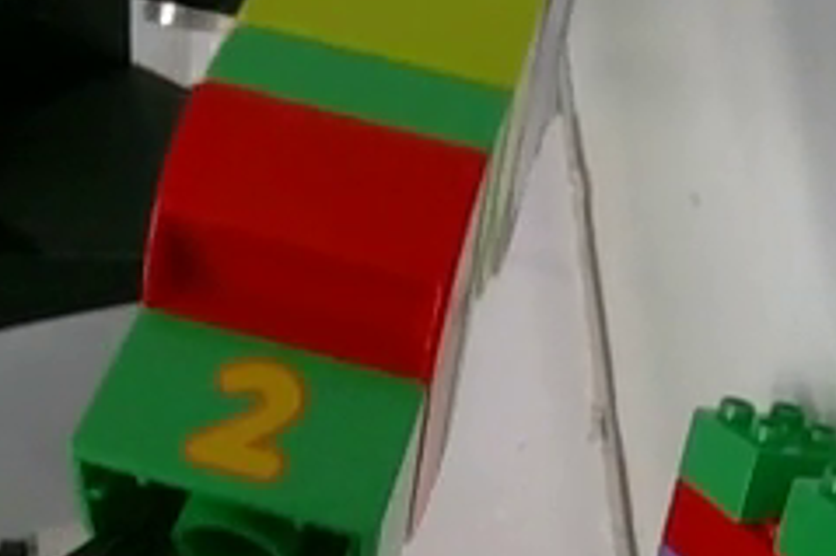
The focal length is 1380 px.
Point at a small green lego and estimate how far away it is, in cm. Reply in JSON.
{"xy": [746, 456], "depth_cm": 33.6}
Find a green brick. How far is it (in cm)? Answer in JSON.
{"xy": [285, 508], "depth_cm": 13.1}
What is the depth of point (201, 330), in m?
0.143
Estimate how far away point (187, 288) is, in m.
0.142
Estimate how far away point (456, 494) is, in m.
0.567
